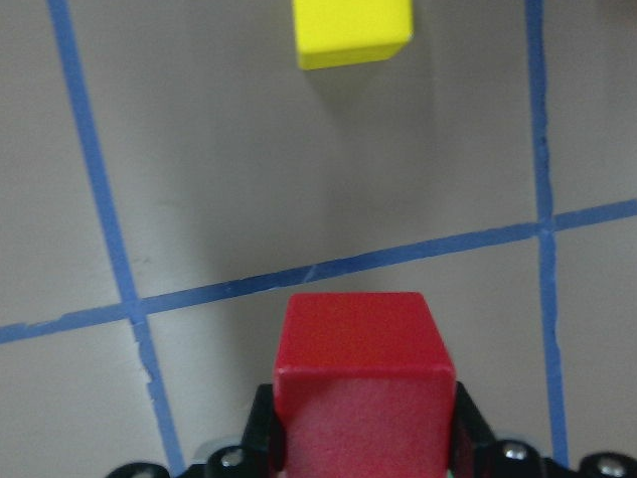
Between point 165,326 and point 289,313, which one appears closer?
point 289,313

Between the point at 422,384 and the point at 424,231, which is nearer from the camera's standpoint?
the point at 422,384

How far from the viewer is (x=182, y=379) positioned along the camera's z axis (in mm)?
269

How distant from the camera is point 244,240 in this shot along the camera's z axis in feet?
0.839

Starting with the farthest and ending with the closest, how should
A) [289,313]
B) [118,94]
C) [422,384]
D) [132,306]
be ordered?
1. [132,306]
2. [118,94]
3. [289,313]
4. [422,384]

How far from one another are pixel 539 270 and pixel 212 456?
0.218m

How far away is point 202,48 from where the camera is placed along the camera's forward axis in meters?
0.235

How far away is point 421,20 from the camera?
23.7cm

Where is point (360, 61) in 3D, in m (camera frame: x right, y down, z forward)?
(0.021, -0.089, 0.234)

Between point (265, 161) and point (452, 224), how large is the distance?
0.355 ft

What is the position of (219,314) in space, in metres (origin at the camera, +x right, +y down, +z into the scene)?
(-0.056, 0.043, 0.264)

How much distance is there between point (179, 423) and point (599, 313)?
0.833ft

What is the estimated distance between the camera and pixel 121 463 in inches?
10.97

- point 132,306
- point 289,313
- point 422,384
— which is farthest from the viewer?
point 132,306

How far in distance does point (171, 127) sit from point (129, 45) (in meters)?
0.044

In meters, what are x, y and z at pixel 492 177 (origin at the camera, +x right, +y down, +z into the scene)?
(0.095, -0.034, 0.253)

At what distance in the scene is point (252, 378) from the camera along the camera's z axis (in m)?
0.270

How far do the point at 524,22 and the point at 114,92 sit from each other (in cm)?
21.5

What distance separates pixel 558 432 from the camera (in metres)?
0.283

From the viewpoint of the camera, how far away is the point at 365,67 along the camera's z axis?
0.240 m

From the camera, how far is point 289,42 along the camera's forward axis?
23.6 centimetres

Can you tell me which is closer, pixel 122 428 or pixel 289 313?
pixel 289 313

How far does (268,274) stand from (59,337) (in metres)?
0.123
